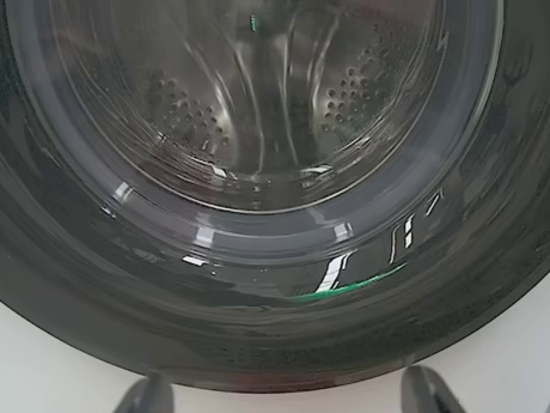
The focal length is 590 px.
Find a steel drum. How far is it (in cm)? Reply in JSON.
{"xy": [256, 105], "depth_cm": 38.6}
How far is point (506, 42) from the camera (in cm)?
34.1
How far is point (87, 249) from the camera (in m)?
0.38
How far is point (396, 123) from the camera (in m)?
0.39
